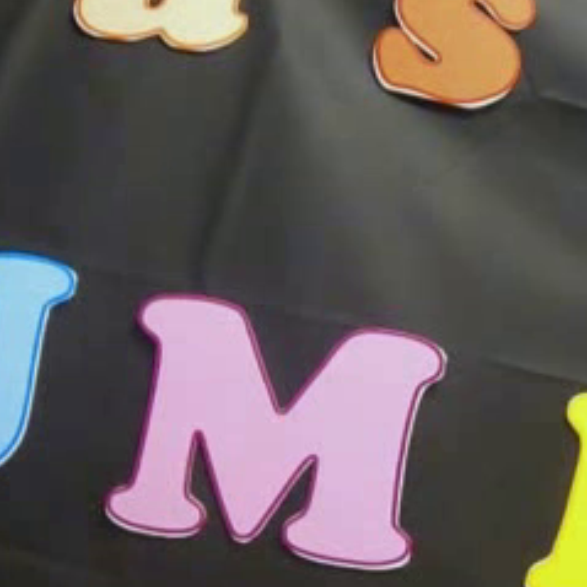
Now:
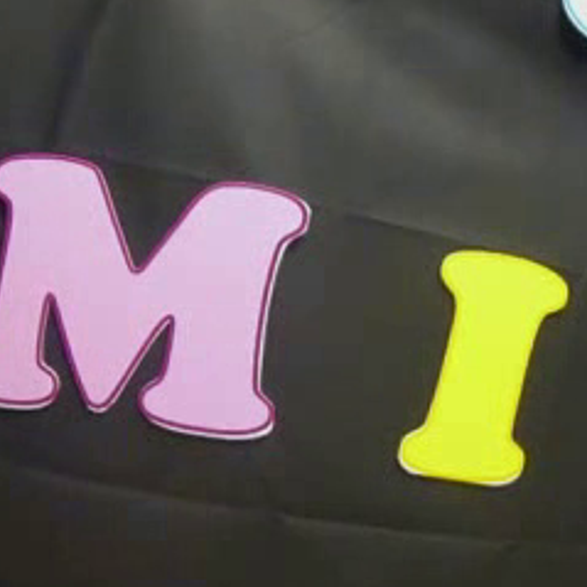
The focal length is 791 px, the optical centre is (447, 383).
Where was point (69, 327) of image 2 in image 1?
[217, 463]
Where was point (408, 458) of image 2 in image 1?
[536, 586]
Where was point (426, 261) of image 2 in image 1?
[553, 403]
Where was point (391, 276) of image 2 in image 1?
[521, 418]
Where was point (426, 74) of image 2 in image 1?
[549, 218]
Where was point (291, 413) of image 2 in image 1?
[426, 546]
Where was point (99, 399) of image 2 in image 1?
[244, 530]
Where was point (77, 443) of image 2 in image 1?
[222, 570]
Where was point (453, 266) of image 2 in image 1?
[578, 407]
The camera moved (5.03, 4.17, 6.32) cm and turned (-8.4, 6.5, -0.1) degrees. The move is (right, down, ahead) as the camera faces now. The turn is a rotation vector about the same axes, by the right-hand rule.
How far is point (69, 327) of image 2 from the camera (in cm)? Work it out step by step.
Match in image 1: (217, 463)
Lens distortion: too large to triangulate
Depth ≈ 82.5 cm
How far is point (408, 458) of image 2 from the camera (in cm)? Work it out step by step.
Match in image 1: (536, 586)
Lens distortion: too large to triangulate
Depth ≈ 95.3 cm
